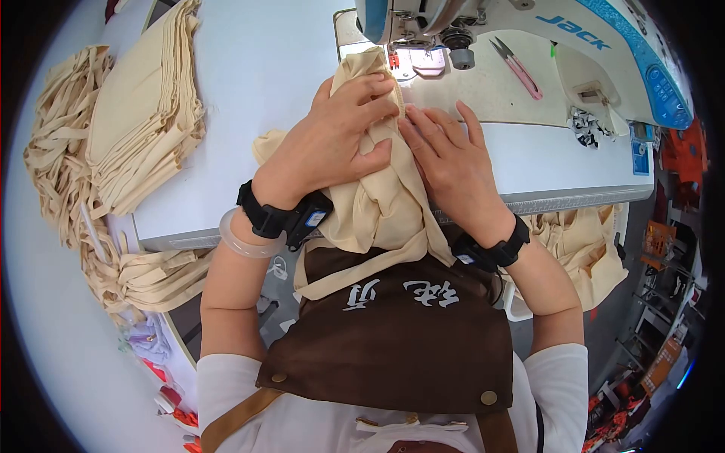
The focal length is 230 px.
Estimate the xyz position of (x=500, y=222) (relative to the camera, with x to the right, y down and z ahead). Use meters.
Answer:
(0.147, -0.001, 0.215)

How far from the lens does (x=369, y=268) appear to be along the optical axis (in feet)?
0.918

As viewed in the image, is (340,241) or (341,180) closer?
(341,180)

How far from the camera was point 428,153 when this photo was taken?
21.7cm

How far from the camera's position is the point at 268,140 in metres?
0.228

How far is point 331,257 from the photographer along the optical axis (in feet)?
1.410

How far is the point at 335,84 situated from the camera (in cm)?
21.4

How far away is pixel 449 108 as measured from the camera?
239 millimetres

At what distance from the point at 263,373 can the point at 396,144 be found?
263 mm

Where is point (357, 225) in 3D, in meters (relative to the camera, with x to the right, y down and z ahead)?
(-0.004, 0.002, 0.227)

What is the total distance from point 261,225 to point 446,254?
0.226 m

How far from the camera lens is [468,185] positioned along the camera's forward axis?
0.205 m

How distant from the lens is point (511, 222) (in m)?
0.218

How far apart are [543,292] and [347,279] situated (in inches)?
10.27

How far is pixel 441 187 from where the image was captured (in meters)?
0.212

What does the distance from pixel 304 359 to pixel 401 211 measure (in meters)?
0.174

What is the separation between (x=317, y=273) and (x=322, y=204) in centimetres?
23.7

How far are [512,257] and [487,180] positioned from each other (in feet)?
0.306

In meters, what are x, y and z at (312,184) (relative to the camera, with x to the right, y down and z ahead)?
(-0.044, -0.035, 0.207)
